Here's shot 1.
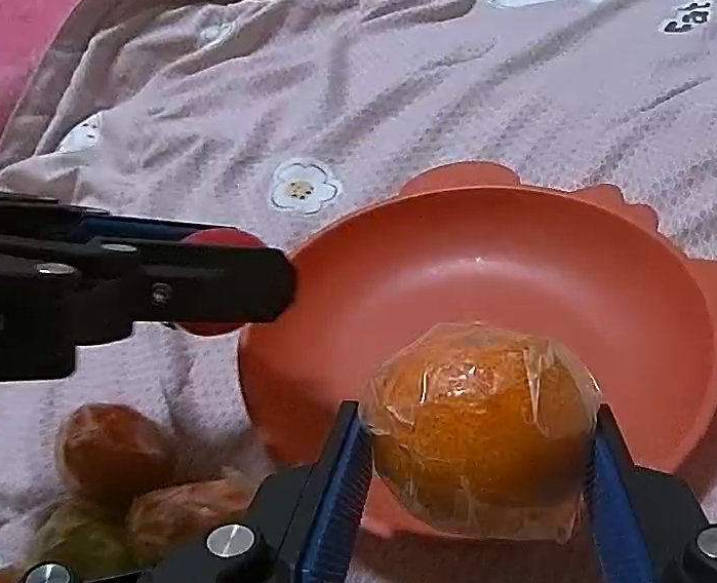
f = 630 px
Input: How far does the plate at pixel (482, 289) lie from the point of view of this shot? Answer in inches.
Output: ~8.5 in.
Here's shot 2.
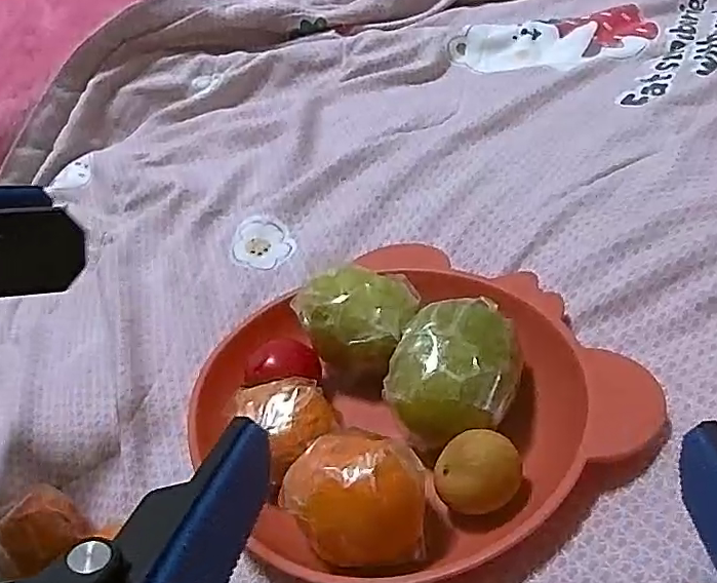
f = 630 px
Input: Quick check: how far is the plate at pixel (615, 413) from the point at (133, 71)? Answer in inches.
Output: ~18.5 in.
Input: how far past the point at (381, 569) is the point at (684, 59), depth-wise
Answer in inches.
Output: ~8.0 in.
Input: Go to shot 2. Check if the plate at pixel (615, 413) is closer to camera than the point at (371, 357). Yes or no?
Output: Yes.
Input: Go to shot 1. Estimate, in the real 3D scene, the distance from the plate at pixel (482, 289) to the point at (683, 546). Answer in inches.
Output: ~5.9 in.
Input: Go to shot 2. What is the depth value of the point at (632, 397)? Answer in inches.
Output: ~7.0 in.
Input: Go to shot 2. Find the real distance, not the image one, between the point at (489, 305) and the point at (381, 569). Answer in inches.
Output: ~3.8 in.
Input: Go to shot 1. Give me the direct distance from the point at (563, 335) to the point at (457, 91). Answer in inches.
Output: ~6.3 in.
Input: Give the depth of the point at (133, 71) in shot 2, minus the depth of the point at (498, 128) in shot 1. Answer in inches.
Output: 8.4 in.
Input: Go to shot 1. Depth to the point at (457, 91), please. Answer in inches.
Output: ~11.9 in.
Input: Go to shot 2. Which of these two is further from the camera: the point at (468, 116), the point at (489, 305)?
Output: The point at (468, 116).
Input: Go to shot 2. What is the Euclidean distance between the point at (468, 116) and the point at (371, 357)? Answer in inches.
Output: ~7.5 in.
